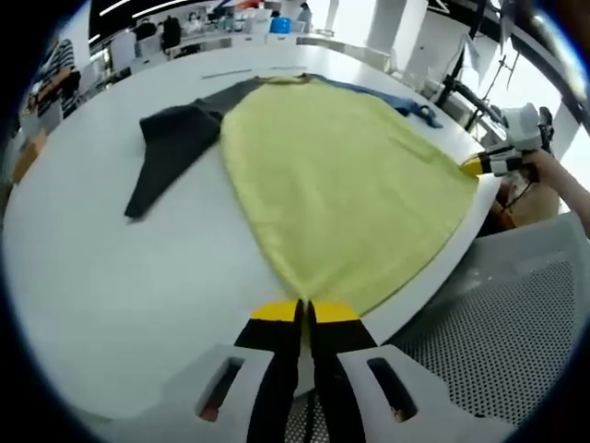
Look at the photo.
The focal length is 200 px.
How far from the camera would you say the blue sleeve at (406,103) is, in inches? Answer: About 15.2 inches
What's farther from the viewpoint: the dark grey sleeve at (175,149) or point (176,270)? Answer: The dark grey sleeve at (175,149)
Next: depth of point (283,152) minus depth of point (436,281). I need it in inches. Answer: About 2.3 inches
I need the actual distance from the dark grey sleeve at (175,149) to the blue sleeve at (406,103), not the on-screen one. I need it in inches. Answer: About 19.9 inches
What's the depth of point (380,297) in this frame, in inches? Answer: About 5.1 inches
